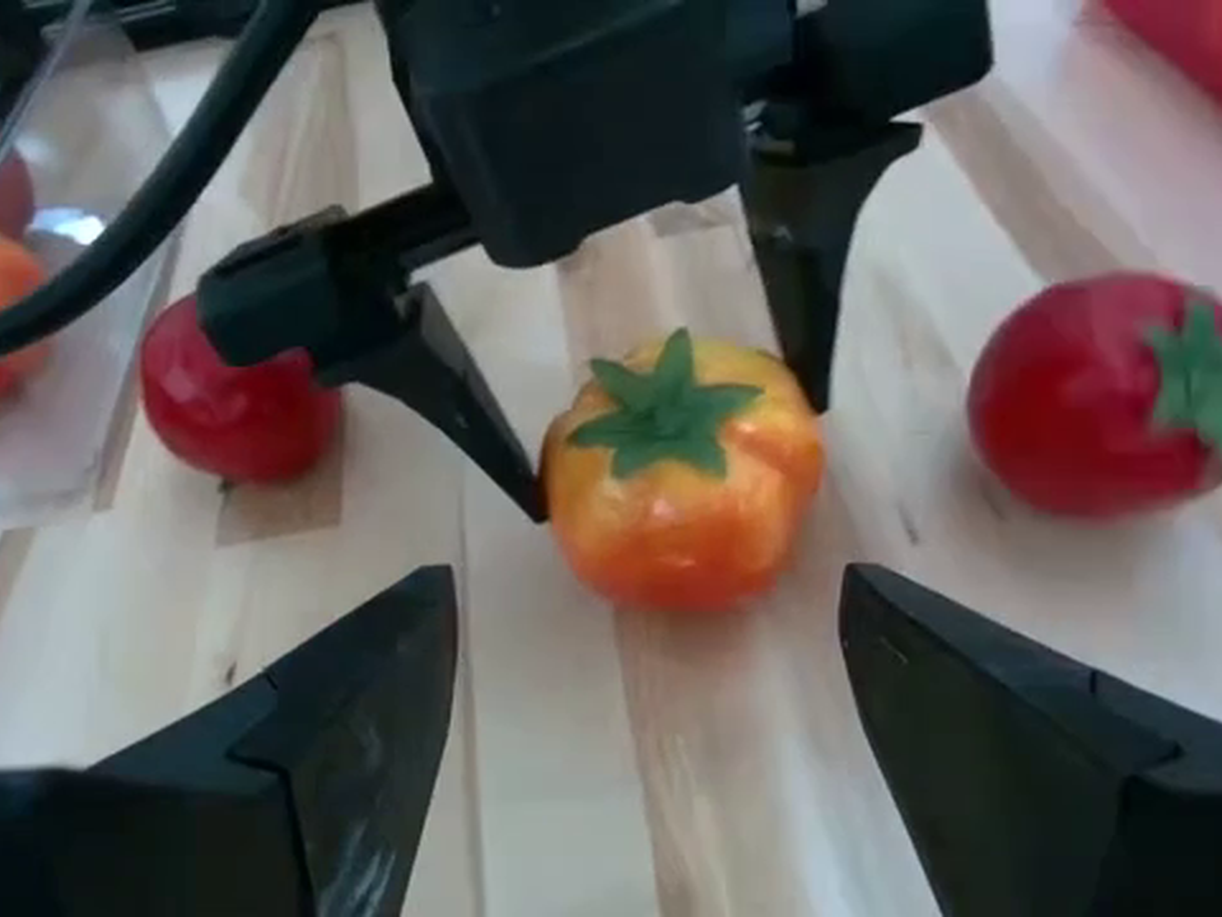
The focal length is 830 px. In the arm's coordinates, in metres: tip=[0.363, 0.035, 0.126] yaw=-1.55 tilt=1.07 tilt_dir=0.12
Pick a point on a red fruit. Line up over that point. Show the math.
Red fruit: pixel (1118, 408)
Going straight down, the gripper lands at: (706, 874)
Error right in the picture ~ 0.115 m
Error up in the picture ~ 0.091 m
Picture right, in the arm's axes = (cos(yaw), sin(yaw)) = (cos(-1.55), sin(-1.55)) = (0.021, -1.000)
Picture up, in the arm's axes = (-sin(yaw), cos(yaw)) = (1.000, 0.021)
Move = error right * picture right + error up * picture up = 0.115 * (0.021, -1.000) + 0.091 * (1.000, 0.021) = (0.093, -0.113) m
Target = tip + move = (0.363, 0.035) + (0.093, -0.113) = (0.456, -0.078) m
Length of the move = sqrt(0.093**2 + (-0.113)**2) = 0.146 m
Lined up already (within 0.02 m)? 0.146 >= 0.02, so no
